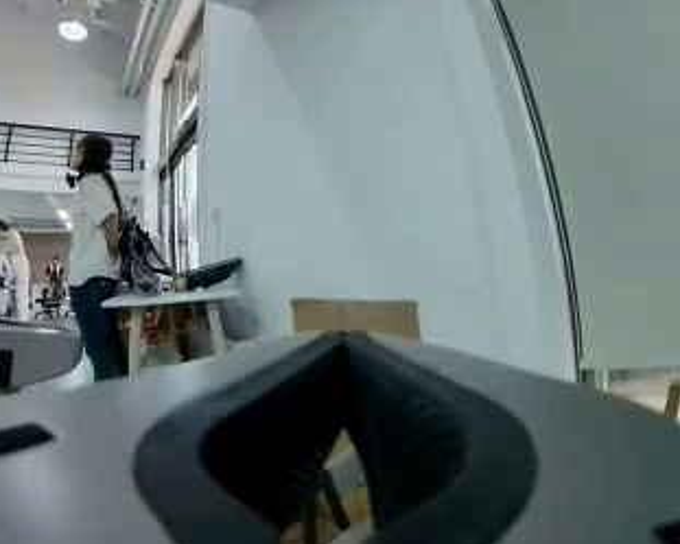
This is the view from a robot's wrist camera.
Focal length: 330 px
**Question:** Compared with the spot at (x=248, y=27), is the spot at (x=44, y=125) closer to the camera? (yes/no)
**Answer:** No.

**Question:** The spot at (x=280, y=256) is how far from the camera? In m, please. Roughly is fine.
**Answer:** Roughly 1.5 m.

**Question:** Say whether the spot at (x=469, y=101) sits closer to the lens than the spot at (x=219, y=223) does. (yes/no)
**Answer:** Yes.

